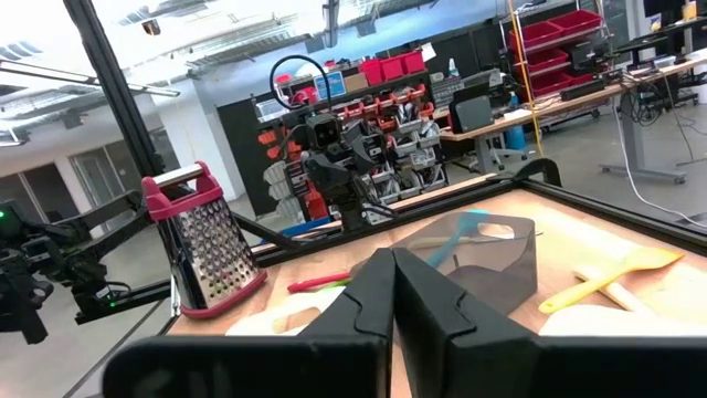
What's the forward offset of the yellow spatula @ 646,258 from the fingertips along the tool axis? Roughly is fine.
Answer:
Estimated 26 cm.
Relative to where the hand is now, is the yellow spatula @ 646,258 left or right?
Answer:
Going by the photo, right.
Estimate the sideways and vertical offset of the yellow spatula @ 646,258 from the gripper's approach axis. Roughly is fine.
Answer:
Go 32 cm right and 14 cm down.
